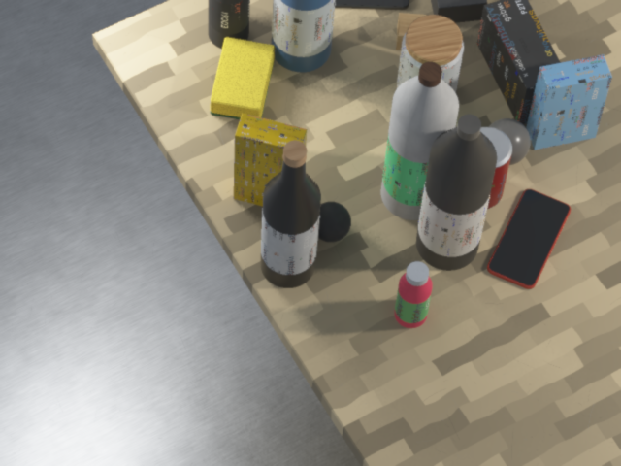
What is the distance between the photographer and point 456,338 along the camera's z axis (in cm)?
314.4

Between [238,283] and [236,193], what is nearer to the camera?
[236,193]

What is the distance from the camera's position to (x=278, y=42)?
330.7 centimetres

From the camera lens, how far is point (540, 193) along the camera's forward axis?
10.672ft

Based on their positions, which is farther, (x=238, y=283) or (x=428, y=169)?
(x=238, y=283)

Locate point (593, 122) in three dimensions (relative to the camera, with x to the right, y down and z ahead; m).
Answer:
(0.401, -0.156, 3.272)

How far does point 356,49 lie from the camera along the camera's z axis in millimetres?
3370

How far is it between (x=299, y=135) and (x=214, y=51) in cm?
32.0

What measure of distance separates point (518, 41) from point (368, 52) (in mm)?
233

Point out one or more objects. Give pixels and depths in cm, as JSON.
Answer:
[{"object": "ball", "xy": [334, 221], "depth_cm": 316.5}, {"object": "box", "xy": [569, 102], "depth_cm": 320.4}]

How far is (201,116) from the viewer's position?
330.4cm

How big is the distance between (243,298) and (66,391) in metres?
0.346

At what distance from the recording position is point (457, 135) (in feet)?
9.707

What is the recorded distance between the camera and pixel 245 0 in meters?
3.273

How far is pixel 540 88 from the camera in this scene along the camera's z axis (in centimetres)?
319.6

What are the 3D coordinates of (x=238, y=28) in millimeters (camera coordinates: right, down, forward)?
(-104, -294, 3319)

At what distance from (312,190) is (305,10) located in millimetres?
328

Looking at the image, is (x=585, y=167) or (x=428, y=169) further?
(x=585, y=167)
